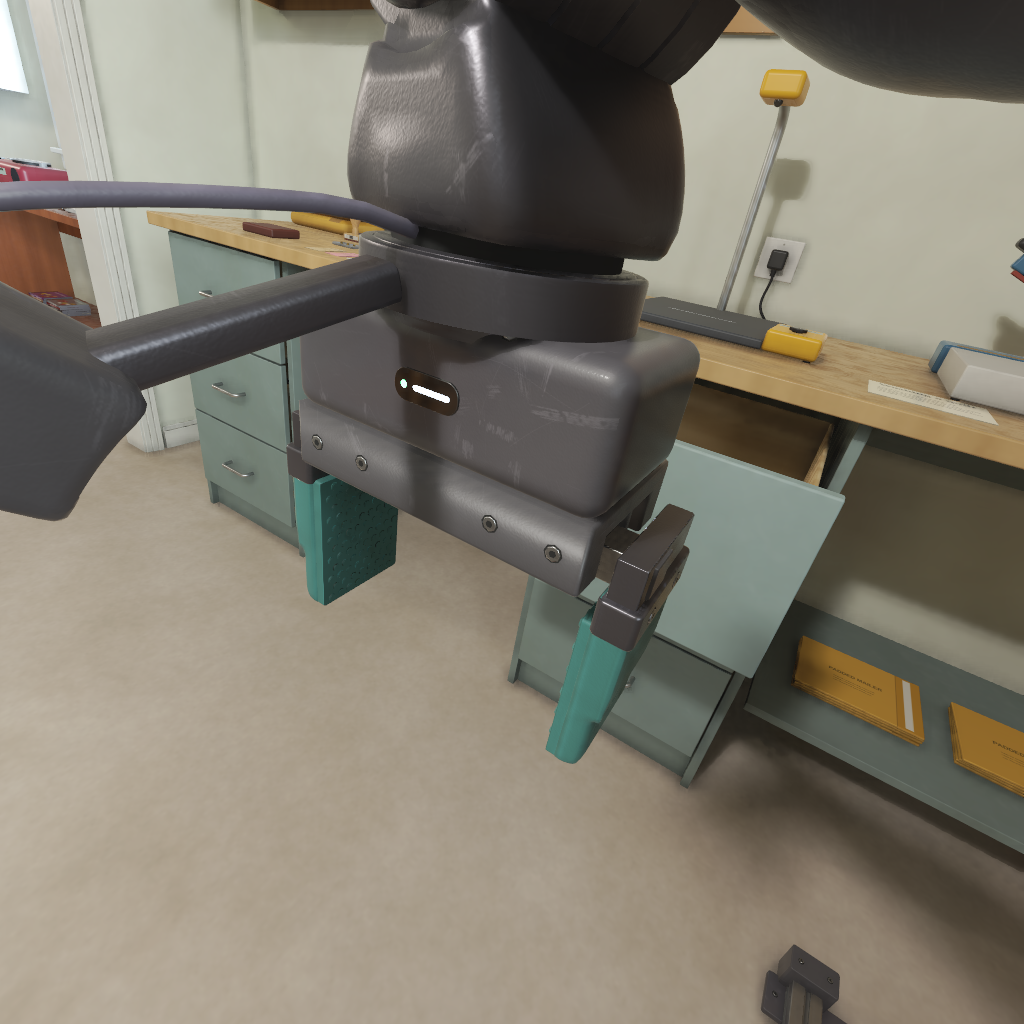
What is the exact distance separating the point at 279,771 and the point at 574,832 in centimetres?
58.1

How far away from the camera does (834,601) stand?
141.0 cm

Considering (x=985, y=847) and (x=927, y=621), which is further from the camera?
(x=927, y=621)

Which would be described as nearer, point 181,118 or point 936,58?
point 936,58

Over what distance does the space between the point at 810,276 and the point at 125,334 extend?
1.415 metres

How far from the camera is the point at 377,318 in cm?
12.5

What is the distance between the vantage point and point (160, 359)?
0.081 meters

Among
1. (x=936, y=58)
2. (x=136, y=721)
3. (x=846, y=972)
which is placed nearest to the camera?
(x=936, y=58)

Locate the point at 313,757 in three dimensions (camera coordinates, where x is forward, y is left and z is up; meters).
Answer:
(1.071, 0.398, -0.492)

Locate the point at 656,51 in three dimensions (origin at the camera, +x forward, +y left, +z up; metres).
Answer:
(0.106, -0.029, 0.092)

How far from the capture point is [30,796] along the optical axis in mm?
931

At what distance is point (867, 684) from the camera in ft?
3.735

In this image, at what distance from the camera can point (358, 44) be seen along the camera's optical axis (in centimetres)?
156.4

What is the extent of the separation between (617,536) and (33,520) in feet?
6.695

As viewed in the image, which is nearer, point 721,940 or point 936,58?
point 936,58

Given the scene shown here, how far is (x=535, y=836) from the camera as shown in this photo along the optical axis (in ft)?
3.285

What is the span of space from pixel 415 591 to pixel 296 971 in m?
0.893

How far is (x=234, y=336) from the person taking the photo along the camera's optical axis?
3.45 inches

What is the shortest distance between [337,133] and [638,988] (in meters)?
2.271

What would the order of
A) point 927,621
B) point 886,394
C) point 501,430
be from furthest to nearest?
point 927,621 → point 886,394 → point 501,430

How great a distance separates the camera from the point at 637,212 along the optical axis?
4.32 inches

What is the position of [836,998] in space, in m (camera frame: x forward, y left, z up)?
(0.800, -0.486, -0.729)

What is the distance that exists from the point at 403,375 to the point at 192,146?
227.6 centimetres
